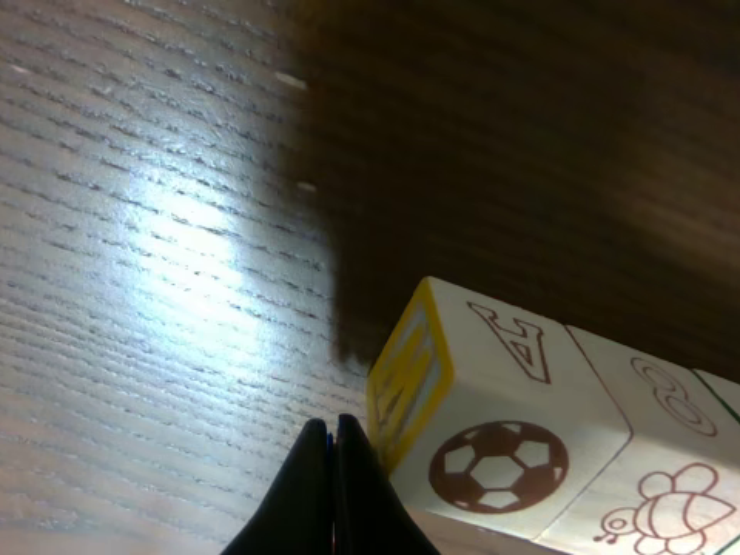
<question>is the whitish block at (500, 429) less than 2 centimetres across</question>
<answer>No.</answer>
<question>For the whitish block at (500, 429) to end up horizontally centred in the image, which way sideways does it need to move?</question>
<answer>Left.</answer>
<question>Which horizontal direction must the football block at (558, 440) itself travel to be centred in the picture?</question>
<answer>Left.</answer>
